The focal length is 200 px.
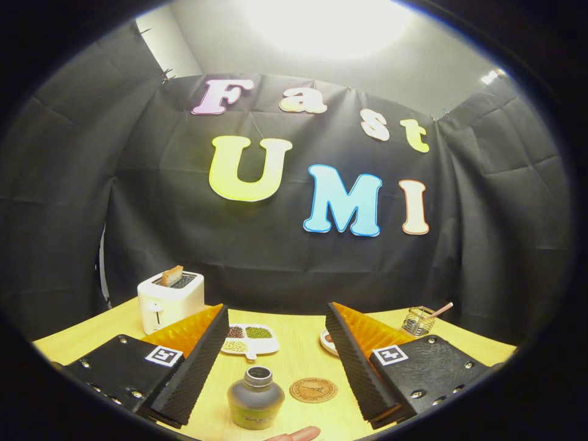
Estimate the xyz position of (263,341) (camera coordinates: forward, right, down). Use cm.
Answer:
(36.2, -6.2, 30.4)

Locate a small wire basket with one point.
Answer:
[419,320]

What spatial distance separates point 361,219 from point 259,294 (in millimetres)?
496

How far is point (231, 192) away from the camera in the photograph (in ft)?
2.21

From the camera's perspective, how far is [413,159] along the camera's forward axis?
2.900 feet

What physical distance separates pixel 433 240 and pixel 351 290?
1.774 feet

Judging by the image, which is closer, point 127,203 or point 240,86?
point 127,203

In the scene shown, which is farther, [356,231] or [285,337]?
[356,231]

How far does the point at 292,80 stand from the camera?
86.0cm

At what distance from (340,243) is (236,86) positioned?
1025 mm

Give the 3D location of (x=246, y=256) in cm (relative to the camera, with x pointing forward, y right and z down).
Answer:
(65.6, -16.0, 14.1)

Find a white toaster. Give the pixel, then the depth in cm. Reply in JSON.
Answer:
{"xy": [169, 301], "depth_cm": 30.1}

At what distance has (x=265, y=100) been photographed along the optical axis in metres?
0.80

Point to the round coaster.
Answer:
[313,389]

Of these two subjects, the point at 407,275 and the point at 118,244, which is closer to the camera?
the point at 118,244

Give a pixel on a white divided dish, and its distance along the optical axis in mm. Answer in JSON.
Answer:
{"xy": [250, 341], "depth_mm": 356}

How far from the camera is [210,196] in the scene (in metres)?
0.66

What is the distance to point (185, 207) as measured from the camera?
2.096 feet

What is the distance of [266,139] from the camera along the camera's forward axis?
740 millimetres

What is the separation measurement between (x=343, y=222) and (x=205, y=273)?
0.54 meters

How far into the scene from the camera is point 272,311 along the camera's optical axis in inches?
25.38
